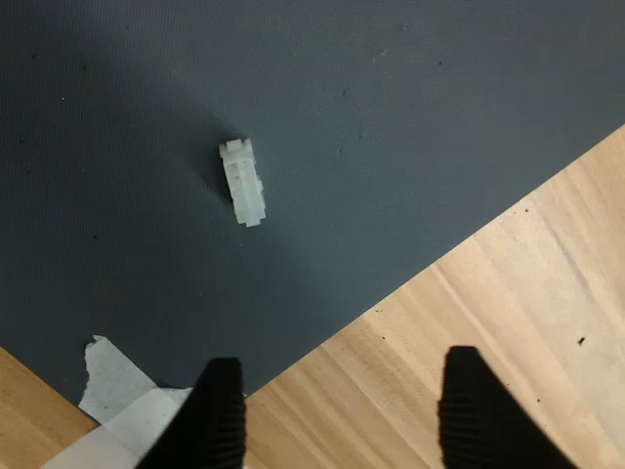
The white terminal seen at (235, 151) sits 0.204 metres from the camera.
The white terminal seen at (235, 151) is approximately 0.010 metres in width.
The longest side of the white terminal seen at (235, 151) is approximately 0.030 metres.
